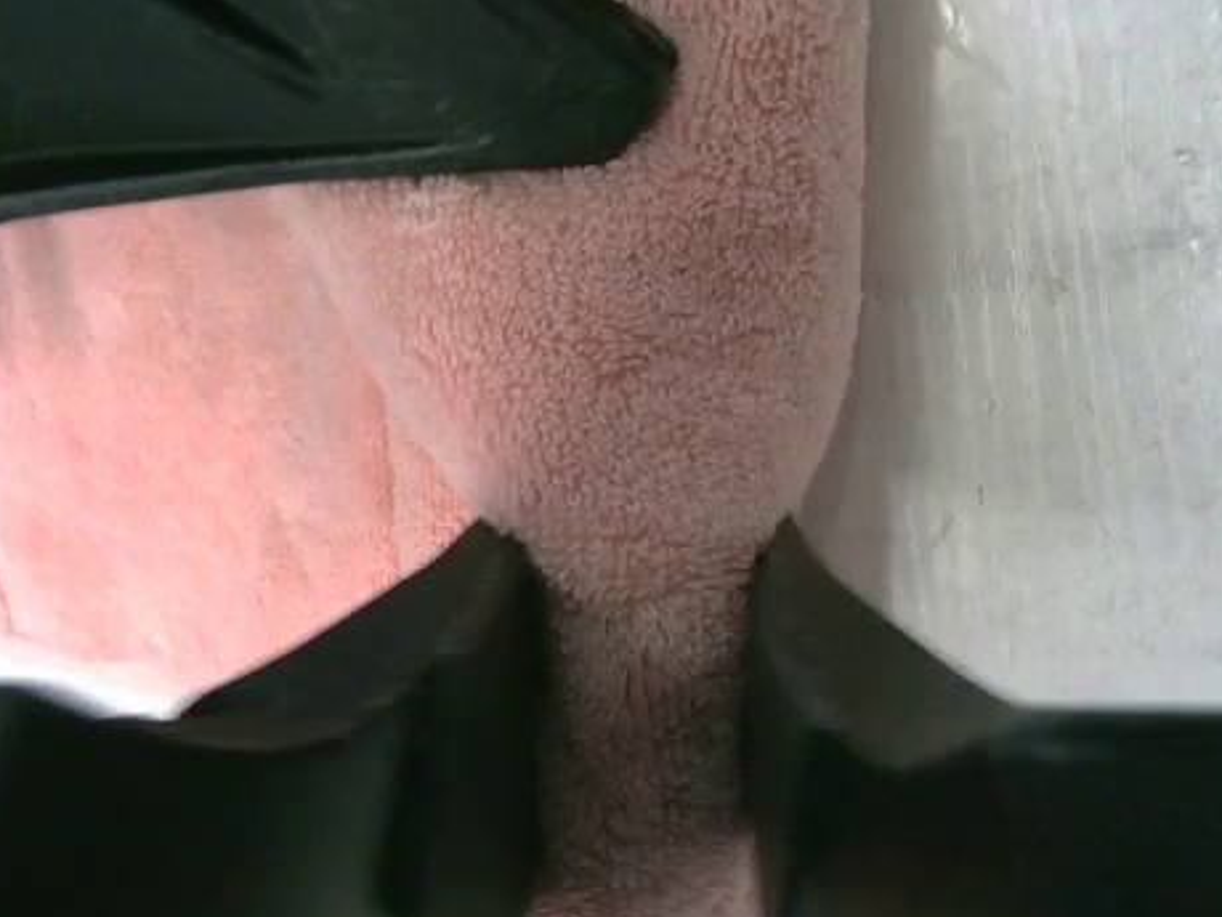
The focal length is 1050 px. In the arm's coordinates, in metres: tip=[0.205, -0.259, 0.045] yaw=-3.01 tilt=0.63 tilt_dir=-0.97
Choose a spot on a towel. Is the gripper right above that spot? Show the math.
Towel: pixel (192, 423)
Going straight down, the gripper lands at: (718, 432)
Gap right in the picture ≈ -0.112 m
Gap up in the picture ≈ -0.011 m
Picture right, in the arm's axes = (cos(yaw), sin(yaw)) = (cos(-3.01), sin(-3.01)) = (-0.991, -0.131)
Picture up, in the arm's axes = (-sin(yaw), cos(yaw)) = (0.131, -0.991)
Move = gap right × picture right + gap up × picture up = -0.112 × (-0.991, -0.131) + (-0.011) × (0.131, -0.991) = (0.110, 0.026) m
Goal = tip + move = (0.205, -0.259) + (0.110, 0.026) = (0.315, -0.233) m
Length of the move = √(0.110² + 0.026²) = 0.113 m
Lined up (within 0.02 m)? 0.113 ≥ 0.02, so no
